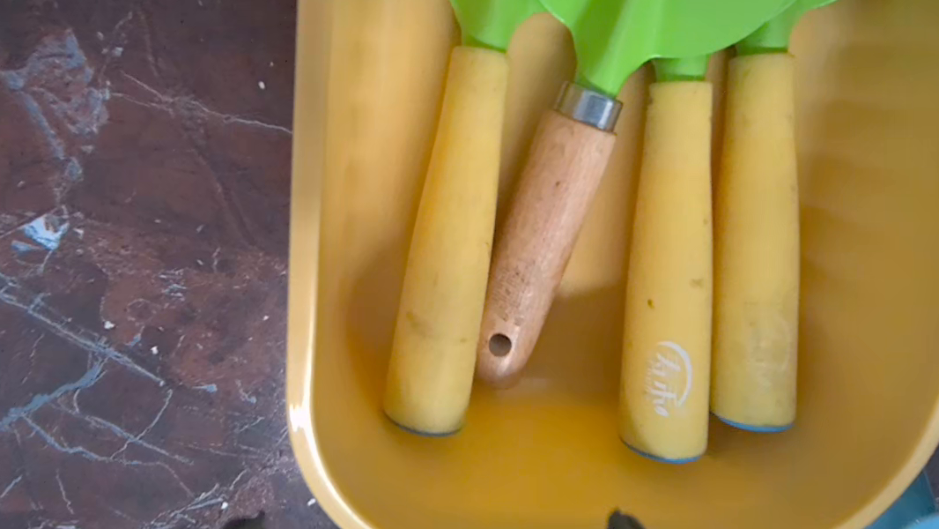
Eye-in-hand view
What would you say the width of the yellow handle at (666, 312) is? 0.022 metres
